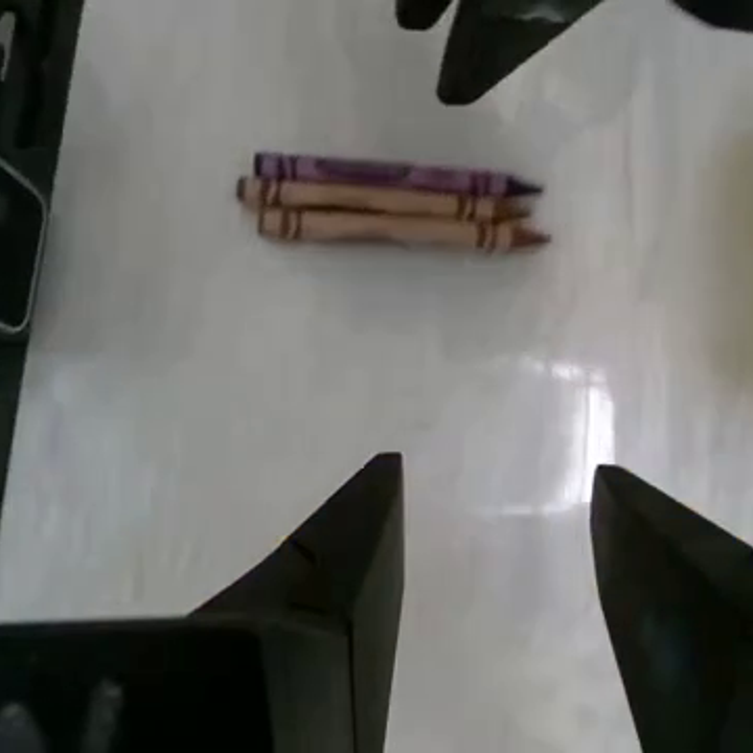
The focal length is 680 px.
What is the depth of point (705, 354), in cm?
22.1
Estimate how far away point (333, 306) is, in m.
0.212
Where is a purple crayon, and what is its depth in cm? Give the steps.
Position in the image: (275, 166)
Opposite edges: (255, 164), (539, 187)
Size in pixels = √((539 − 255)² + (187 − 164)²) = 285 px
Real size ≈ 9.0 cm
Depth = focal length × real size ÷ size in pixels = 680 × 9.0 ÷ 285 = 21.5 cm
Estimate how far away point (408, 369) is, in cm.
21.1
